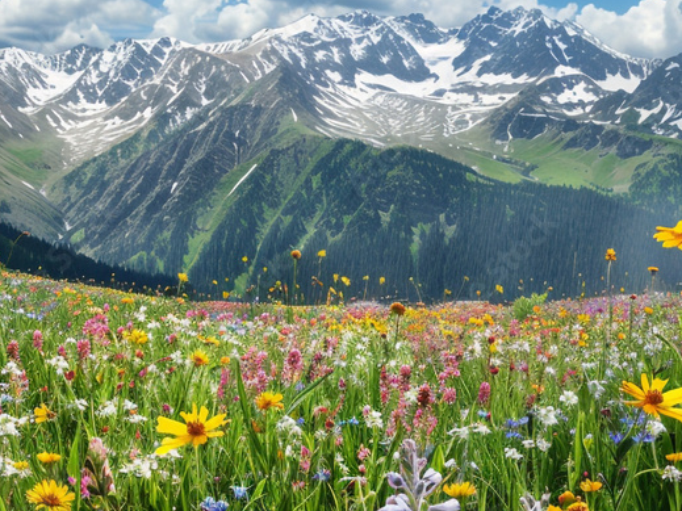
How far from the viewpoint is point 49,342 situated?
18.3 feet

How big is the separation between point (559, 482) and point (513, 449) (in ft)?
1.47

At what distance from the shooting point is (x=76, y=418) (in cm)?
340

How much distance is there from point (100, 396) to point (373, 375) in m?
1.88

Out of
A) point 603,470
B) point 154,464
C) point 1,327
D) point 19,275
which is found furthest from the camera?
point 19,275

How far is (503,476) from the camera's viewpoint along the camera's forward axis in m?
2.80

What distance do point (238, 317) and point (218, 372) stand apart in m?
5.66

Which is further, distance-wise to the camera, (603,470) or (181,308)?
(181,308)

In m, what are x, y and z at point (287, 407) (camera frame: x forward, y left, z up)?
(3.41, 0.29, -0.81)

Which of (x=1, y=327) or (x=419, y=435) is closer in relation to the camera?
(x=419, y=435)

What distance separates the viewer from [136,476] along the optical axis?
246cm

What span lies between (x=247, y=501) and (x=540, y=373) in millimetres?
2921

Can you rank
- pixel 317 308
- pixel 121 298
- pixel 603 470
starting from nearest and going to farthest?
pixel 603 470, pixel 121 298, pixel 317 308

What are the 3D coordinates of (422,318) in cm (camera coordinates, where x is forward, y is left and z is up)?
(1186, -150, -117)

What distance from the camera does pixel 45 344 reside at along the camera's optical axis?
18.1 ft

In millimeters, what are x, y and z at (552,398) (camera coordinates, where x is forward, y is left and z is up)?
(4129, -1353, -920)

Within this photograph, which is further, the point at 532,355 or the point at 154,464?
the point at 532,355

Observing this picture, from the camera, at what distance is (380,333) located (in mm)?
7560

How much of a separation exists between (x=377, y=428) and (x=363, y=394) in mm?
1236

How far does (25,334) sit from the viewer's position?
5.70 metres

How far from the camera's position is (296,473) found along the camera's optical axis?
2810 mm

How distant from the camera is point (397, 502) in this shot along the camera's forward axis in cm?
118

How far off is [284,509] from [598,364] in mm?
3562
